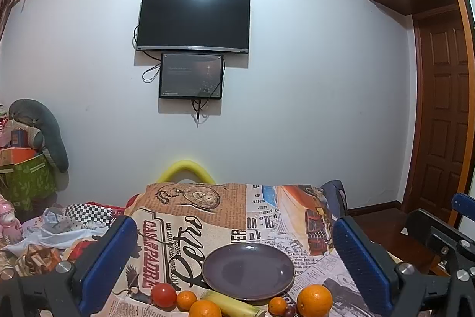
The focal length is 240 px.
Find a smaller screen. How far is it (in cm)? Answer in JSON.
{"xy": [191, 77], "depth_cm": 139.2}
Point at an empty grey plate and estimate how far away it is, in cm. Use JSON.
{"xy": [247, 271], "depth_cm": 45.9}
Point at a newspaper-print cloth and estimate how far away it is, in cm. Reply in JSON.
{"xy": [311, 271], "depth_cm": 45.9}
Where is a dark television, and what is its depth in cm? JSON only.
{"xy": [193, 19], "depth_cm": 132.7}
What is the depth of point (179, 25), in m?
1.317
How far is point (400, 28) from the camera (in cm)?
171.3
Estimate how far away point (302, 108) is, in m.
1.649
